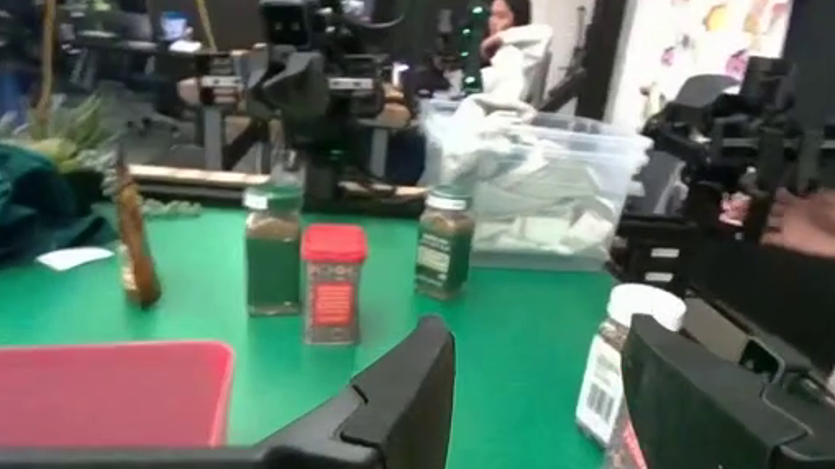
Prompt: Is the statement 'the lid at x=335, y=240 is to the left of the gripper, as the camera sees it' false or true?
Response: True

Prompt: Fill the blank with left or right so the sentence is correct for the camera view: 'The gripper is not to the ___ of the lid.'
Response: Left

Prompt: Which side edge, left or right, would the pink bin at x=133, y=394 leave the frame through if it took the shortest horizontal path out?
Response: Left

